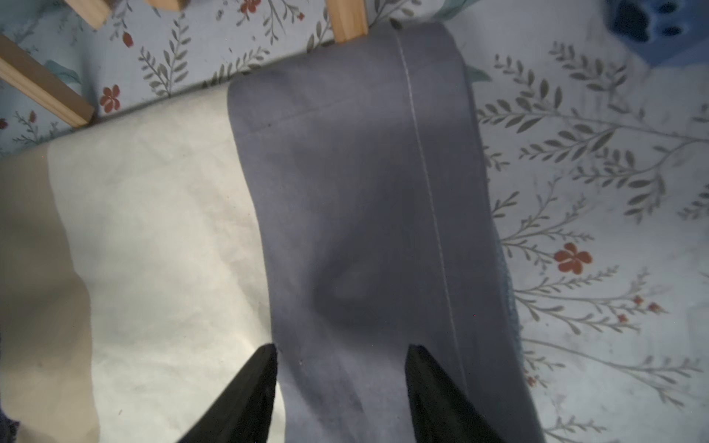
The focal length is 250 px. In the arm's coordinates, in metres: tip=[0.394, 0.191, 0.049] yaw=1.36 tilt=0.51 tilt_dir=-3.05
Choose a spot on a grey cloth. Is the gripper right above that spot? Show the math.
Grey cloth: at (355, 125)
Going straight down, the gripper lands at: (360, 320)
Gap right in the image ≈ 0.001 m
Gap up in the image ≈ 0.087 m
Image right, in the arm's axes = (cos(yaw), sin(yaw)) = (cos(1.36), sin(1.36)) = (0.209, 0.978)
Image up, in the arm's axes = (-sin(yaw), cos(yaw)) = (-0.978, 0.209)
Move = gap right × image right + gap up × image up = 0.001 × (0.209, 0.978) + 0.087 × (-0.978, 0.209) = (-0.085, 0.019) m
Target = tip + move = (0.394, 0.191) + (-0.085, 0.019) = (0.309, 0.210) m
Distance to move = √((-0.085)² + 0.019²) = 0.087 m
Lined up (within 0.02 m)? 0.087 ≥ 0.02, so no
